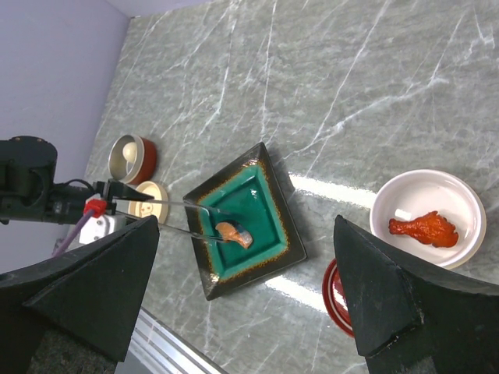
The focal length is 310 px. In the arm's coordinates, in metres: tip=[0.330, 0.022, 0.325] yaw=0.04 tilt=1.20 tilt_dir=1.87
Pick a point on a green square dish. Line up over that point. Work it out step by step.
Green square dish: pixel (245, 188)
Where the gripper would land: (388, 246)
Error right in the picture ≈ -0.224 m
Error up in the picture ≈ 0.106 m
Picture right, in the arm's axes = (cos(yaw), sin(yaw)) = (cos(0.04), sin(0.04)) = (0.999, 0.040)
Picture up, in the arm's axes = (-sin(yaw), cos(yaw)) = (-0.040, 0.999)
Move = error right × picture right + error up × picture up = -0.224 × (0.999, 0.040) + 0.106 × (-0.040, 0.999) = (-0.228, 0.097) m
Target = tip + move = (0.330, 0.022) + (-0.228, 0.097) = (0.102, 0.119) m
Length of the move = √((-0.228)² + 0.097²) = 0.248 m
Lined up before moving (within 0.02 m)? 0.248 ≥ 0.02, so no
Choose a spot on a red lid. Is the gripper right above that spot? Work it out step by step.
Red lid: pixel (333, 295)
Where the gripper would land: (388, 246)
Error right in the picture ≈ -0.077 m
Error up in the picture ≈ -0.064 m
Picture right, in the arm's axes = (cos(yaw), sin(yaw)) = (cos(0.04), sin(0.04)) = (0.999, 0.040)
Picture up, in the arm's axes = (-sin(yaw), cos(yaw)) = (-0.040, 0.999)
Move = error right × picture right + error up × picture up = -0.077 × (0.999, 0.040) + (-0.064) × (-0.040, 0.999) = (-0.074, -0.067) m
Target = tip + move = (0.330, 0.022) + (-0.074, -0.067) = (0.256, -0.045) m
Length of the move = √((-0.074)² + (-0.067)²) = 0.100 m
Lined up (within 0.02 m)? 0.100 ≥ 0.02, so no
